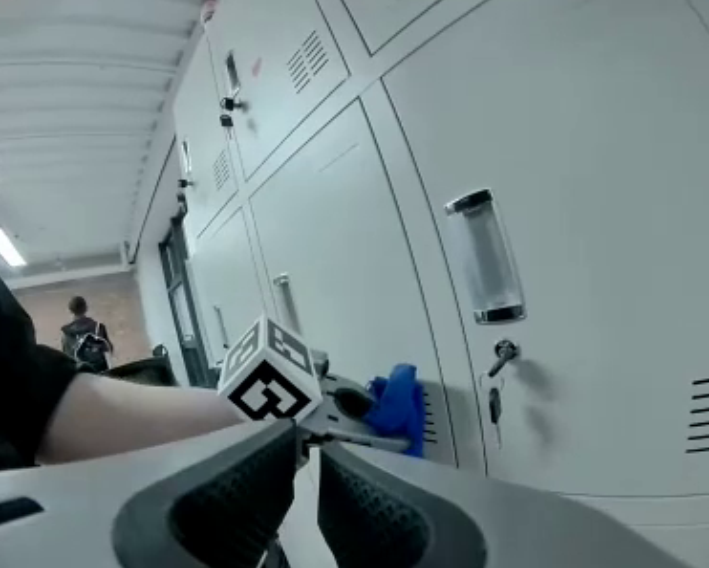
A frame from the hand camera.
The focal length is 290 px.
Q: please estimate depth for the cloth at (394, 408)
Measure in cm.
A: 27.3cm
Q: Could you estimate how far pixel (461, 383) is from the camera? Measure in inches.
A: 10.5in
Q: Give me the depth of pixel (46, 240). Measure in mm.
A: 2101mm
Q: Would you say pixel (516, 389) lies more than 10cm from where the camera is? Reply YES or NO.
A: YES
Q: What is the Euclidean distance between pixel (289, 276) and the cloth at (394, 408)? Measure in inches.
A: 9.7in
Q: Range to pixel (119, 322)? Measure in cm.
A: 298.5cm
